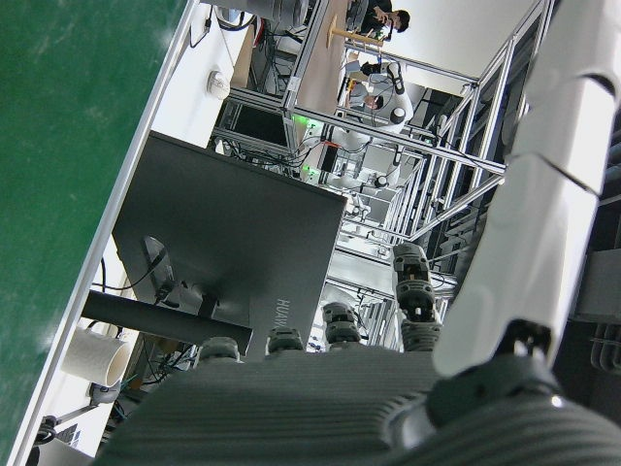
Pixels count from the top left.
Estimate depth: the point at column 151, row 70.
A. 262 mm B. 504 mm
A.
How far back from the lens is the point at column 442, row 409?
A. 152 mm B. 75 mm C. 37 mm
B.
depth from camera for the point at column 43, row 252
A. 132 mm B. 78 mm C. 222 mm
C.
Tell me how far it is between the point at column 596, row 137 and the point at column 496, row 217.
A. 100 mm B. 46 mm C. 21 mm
C.
